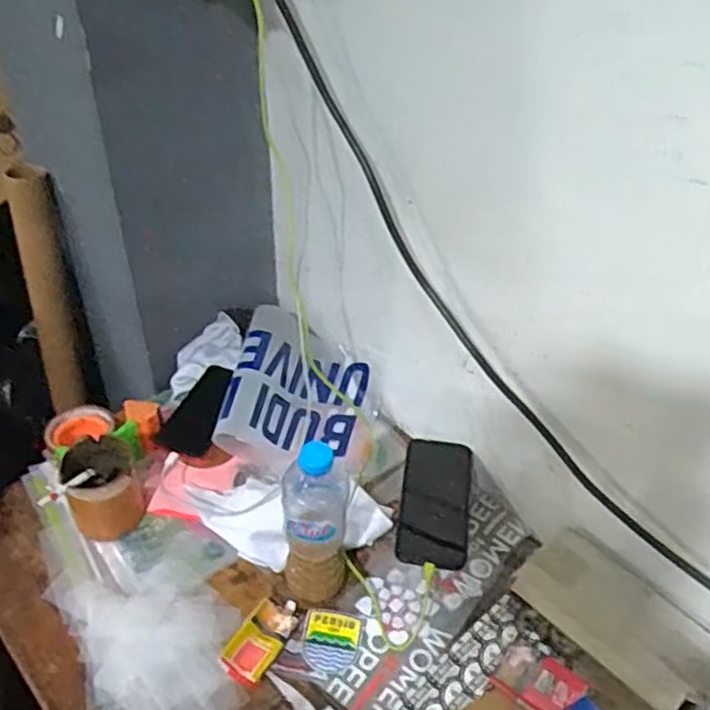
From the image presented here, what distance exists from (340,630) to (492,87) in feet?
1.89

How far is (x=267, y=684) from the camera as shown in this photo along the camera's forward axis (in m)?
0.75

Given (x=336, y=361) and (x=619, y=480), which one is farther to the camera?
(x=336, y=361)

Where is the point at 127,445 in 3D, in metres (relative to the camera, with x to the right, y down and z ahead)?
(-0.286, 0.114, 0.920)

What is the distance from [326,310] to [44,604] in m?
0.51

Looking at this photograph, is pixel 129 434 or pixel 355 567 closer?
pixel 355 567

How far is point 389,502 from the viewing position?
3.103ft

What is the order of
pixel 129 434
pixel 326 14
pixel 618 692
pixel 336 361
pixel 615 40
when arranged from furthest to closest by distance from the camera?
1. pixel 336 361
2. pixel 129 434
3. pixel 326 14
4. pixel 618 692
5. pixel 615 40

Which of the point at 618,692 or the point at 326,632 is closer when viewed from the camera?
the point at 618,692

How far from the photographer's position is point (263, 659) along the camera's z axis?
29.98 inches

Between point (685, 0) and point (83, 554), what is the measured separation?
81.7 centimetres

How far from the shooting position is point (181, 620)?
0.79 m

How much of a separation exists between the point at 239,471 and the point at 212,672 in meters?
0.27

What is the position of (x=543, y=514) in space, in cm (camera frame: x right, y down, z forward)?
(21.9, 18.6, 86.4)

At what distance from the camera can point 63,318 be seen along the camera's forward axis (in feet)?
4.08

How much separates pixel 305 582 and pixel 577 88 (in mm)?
563

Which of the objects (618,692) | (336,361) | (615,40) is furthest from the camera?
(336,361)

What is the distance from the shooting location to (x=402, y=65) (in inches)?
29.47

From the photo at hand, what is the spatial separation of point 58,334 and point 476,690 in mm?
903

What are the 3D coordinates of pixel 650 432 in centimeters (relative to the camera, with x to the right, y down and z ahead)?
(27.5, 7.2, 69.0)

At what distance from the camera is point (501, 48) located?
0.66 meters

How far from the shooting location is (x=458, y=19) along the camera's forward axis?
685 millimetres

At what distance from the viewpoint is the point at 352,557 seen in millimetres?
861
